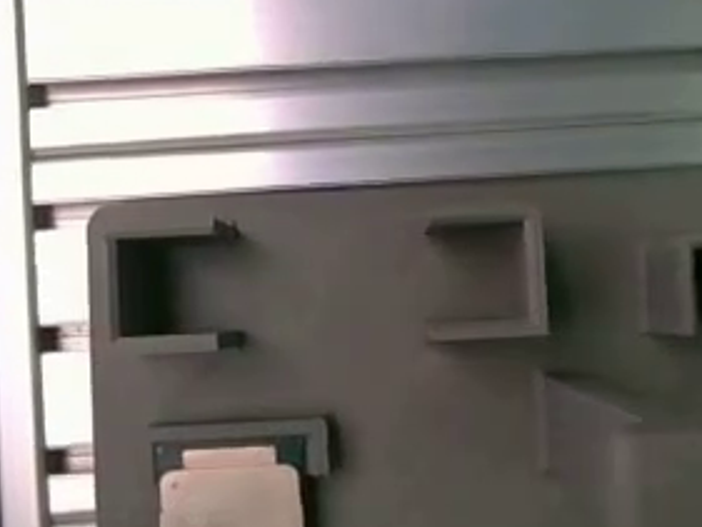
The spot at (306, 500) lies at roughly 32 centimeters from the camera.
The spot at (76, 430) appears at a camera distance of 33 centimeters.
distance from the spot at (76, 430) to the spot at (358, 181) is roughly 12 centimeters
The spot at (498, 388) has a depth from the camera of 32 centimeters.
